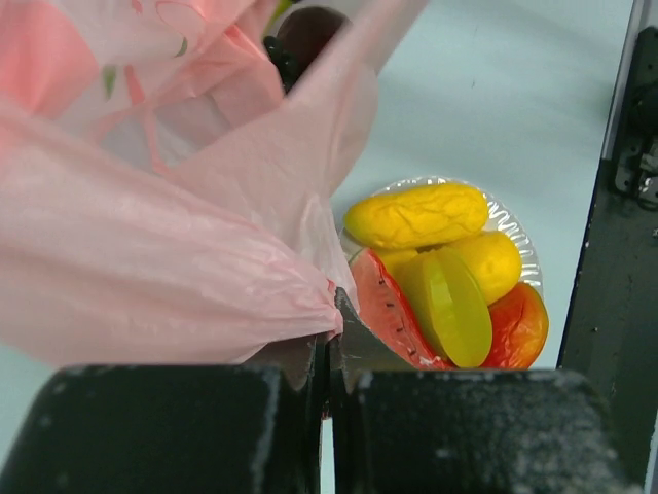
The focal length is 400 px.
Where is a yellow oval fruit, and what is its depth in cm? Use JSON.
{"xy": [428, 215], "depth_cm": 31.9}
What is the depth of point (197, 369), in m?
0.035
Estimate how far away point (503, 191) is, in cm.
42.0
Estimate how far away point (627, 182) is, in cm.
43.5
